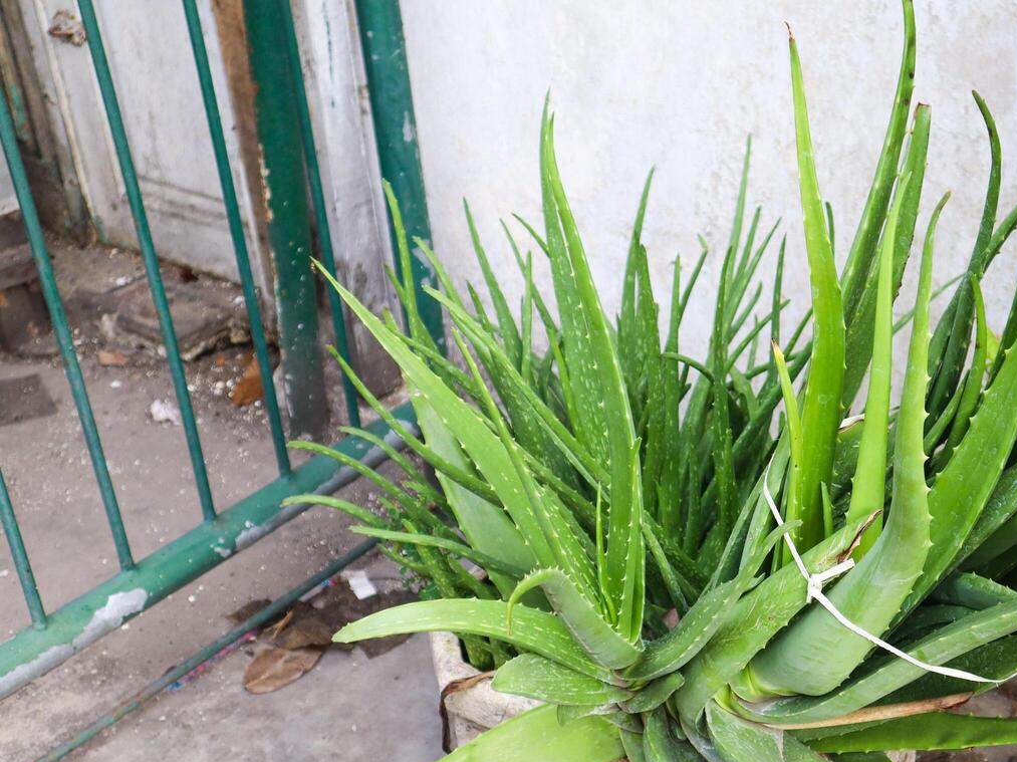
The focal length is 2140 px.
(1) How far back from the lens is the white plastic tie near (835, 612)? In m, please. Leave out the unit.
Solution: 1.37
(2) Quick one: depth of the broad green leaf near (825, 333)? In m, please. Leave out the unit.
Solution: 1.37
